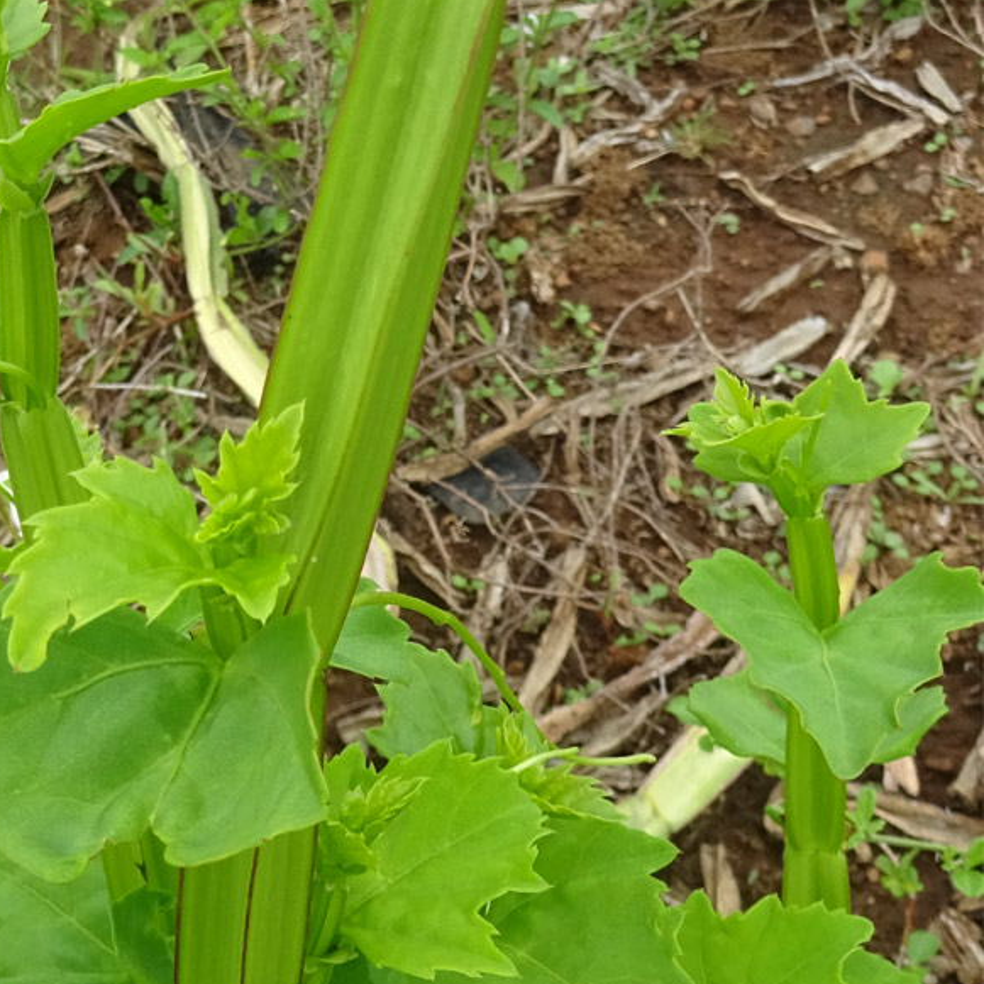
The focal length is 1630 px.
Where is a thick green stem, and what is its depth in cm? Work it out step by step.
Pixel: (27, 332)
Opposite edges: (4, 82), (46, 507)
Size in pixels = sqrt((46 - 4)^2 + (507 - 82)^2) = 427 px
Actual size: about 8.2 cm
Depth = focal length * actual size / size in pixels = 1630 * 8.2 / 427 = 31.3 cm
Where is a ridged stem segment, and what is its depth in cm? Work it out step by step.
Pixel: (805, 752)
Opposite edges: (812, 514), (817, 900)
Size in pixels = sqrt((817 - 812)^2 + (900 - 514)^2) = 386 px
Actual size: about 9.1 cm
Depth = focal length * actual size / size in pixels = 1630 * 9.1 / 386 = 38.4 cm
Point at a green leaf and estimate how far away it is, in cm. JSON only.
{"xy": [107, 739], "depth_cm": 26.3}
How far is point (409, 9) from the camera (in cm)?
23.6
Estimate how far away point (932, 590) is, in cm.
35.2
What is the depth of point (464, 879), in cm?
29.0
